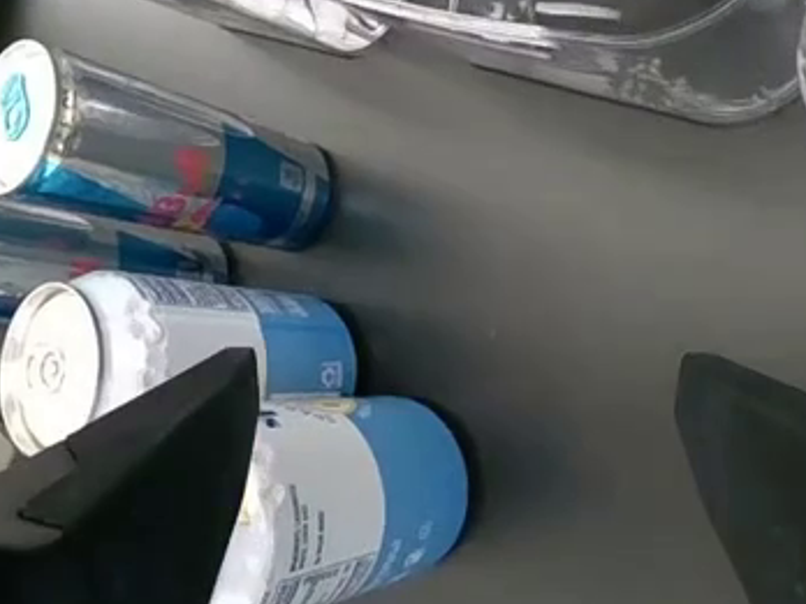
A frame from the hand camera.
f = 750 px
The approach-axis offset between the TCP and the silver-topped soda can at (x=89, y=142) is 14 cm.
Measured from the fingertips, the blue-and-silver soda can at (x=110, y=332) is 16 cm away.
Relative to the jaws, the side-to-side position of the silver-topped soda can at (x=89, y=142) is 11 cm to the left.
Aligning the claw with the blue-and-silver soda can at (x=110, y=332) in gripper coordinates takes 10 cm to the left and 5 cm down.
